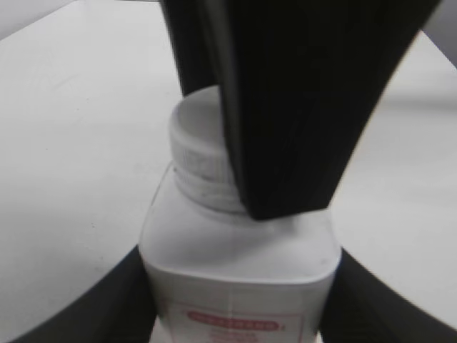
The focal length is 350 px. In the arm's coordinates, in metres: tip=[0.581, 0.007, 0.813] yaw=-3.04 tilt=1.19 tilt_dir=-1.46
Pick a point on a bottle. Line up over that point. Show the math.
Bottle: pixel (240, 271)
Going straight down, the gripper lands at: (236, 263)
Offset right in the picture ~ 0.001 m
Offset up in the picture ~ -0.018 m
Picture right, in the arm's axes = (cos(yaw), sin(yaw)) = (cos(-3.04), sin(-3.04)) = (-0.995, -0.101)
Picture up, in the arm's axes = (-sin(yaw), cos(yaw)) = (0.101, -0.995)
Move = offset right * picture right + offset up * picture up = 0.001 * (-0.995, -0.101) + (-0.018) * (0.101, -0.995) = (-0.003, 0.018) m
New position = tip + move = (0.581, 0.007) + (-0.003, 0.018) = (0.578, 0.025) m
Distance to move = sqrt((-0.003)**2 + 0.018**2) = 0.018 m
Already lined up (within 0.02 m)? 0.018 < 0.02, so yes
